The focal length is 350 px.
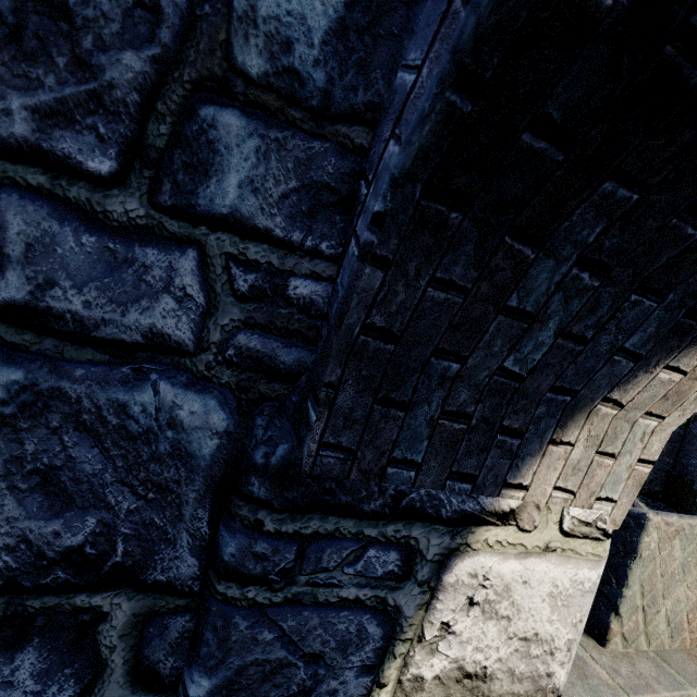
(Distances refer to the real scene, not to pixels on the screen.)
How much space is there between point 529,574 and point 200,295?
140 centimetres

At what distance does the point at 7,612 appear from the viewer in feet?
2.77

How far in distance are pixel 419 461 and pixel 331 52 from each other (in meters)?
1.11

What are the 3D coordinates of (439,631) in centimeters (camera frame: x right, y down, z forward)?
(30, 92, 113)

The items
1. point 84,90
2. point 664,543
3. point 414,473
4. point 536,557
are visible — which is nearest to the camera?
point 84,90

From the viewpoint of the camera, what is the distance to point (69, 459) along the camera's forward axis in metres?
0.84

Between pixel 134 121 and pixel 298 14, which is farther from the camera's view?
pixel 298 14

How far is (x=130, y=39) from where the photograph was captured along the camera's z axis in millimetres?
754

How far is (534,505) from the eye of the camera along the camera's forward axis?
46.1 inches

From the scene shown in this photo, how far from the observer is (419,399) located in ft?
3.14

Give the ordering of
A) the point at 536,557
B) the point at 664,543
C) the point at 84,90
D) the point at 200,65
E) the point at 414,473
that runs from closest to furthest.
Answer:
1. the point at 84,90
2. the point at 200,65
3. the point at 414,473
4. the point at 536,557
5. the point at 664,543

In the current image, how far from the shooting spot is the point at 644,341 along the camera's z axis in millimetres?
979

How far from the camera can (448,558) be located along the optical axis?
110 cm

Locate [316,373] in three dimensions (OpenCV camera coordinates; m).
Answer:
(-0.08, 0.06, 0.89)

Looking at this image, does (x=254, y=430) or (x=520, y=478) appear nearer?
(x=254, y=430)

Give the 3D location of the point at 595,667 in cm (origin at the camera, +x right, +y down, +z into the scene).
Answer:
(155, 200, 218)

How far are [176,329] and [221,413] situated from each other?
24 centimetres

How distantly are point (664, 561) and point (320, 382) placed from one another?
300 centimetres

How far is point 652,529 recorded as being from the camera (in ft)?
7.52

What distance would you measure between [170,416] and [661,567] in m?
3.26

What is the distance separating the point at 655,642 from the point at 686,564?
598 mm

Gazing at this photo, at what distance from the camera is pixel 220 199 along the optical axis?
0.85 meters
